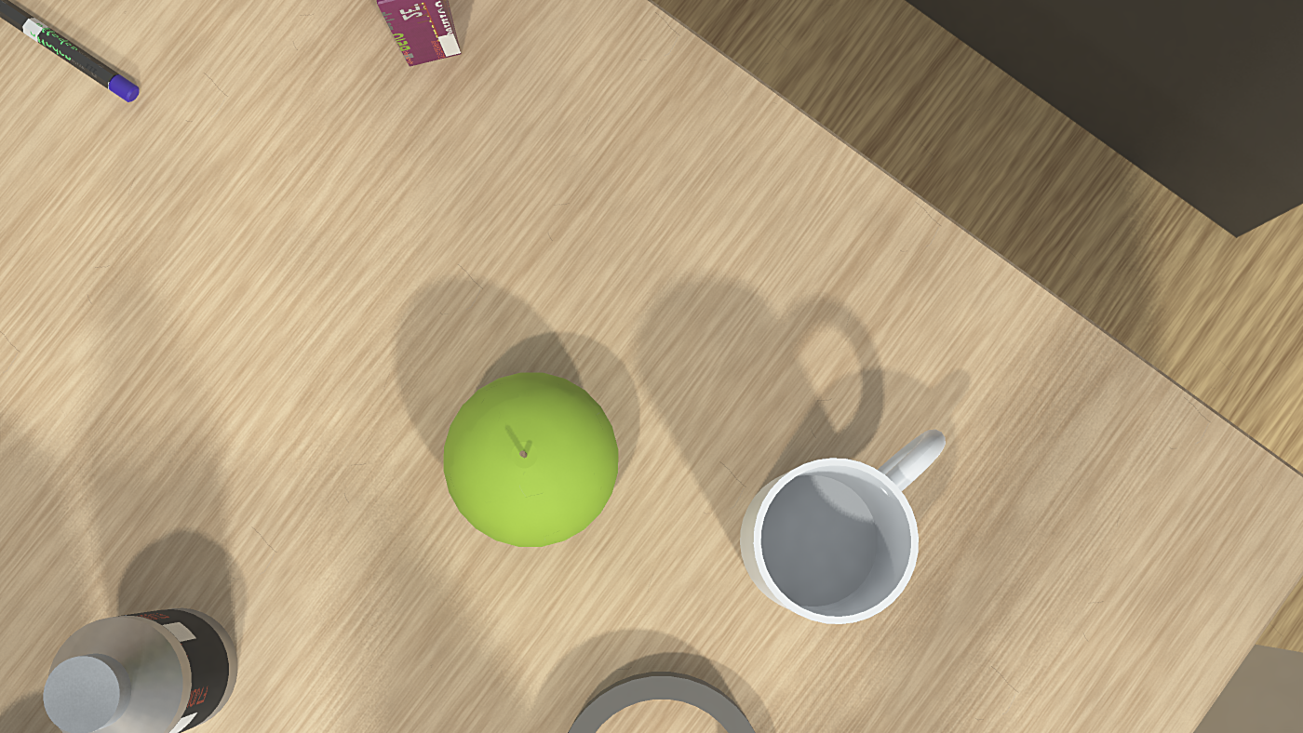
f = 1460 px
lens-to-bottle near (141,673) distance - 0.593 meters
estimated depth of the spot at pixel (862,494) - 0.681 meters
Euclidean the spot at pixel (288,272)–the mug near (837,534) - 0.294 meters
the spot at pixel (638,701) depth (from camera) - 0.663 meters
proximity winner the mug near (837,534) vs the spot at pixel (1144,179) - the mug near (837,534)
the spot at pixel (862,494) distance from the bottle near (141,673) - 0.324 meters
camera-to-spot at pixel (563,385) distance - 0.650 meters
